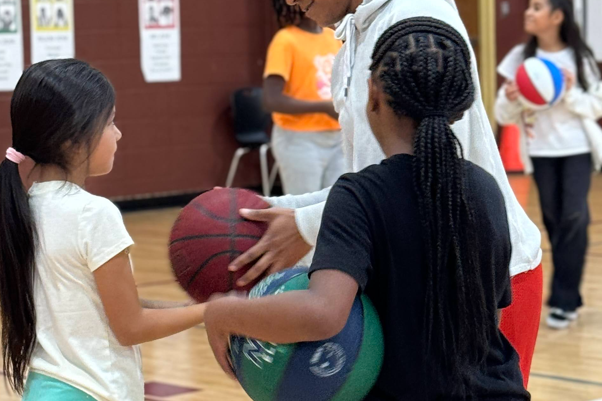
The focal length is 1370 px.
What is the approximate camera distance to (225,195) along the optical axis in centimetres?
224

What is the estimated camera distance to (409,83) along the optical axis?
5.80ft

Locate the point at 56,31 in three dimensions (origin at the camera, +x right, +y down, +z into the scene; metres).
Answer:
(-1.63, -1.12, 9.13)

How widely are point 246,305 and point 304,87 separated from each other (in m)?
3.78

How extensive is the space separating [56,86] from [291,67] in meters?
3.35

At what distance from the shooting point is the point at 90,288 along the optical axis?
228 centimetres

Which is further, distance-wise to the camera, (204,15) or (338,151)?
(204,15)

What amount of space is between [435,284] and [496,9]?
990 centimetres

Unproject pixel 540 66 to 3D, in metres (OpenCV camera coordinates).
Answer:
(0.98, -0.55, 5.55)

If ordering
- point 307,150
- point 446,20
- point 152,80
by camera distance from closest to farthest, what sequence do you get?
1. point 446,20
2. point 307,150
3. point 152,80

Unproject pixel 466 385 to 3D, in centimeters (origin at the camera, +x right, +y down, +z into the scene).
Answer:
(22, 24, 179)

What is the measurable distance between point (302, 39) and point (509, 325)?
11.5 feet

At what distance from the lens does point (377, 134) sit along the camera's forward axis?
183 cm

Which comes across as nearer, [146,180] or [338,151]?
[338,151]

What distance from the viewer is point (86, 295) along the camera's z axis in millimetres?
2280

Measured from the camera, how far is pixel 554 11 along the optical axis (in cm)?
572

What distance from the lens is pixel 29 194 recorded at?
2295 mm

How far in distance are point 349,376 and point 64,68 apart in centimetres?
80

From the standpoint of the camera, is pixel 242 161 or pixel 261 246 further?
pixel 242 161

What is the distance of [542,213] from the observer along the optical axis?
5.71 m

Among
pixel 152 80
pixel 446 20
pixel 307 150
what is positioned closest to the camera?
pixel 446 20

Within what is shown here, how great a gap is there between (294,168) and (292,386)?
371 cm

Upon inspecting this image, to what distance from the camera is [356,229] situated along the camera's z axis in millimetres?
1722
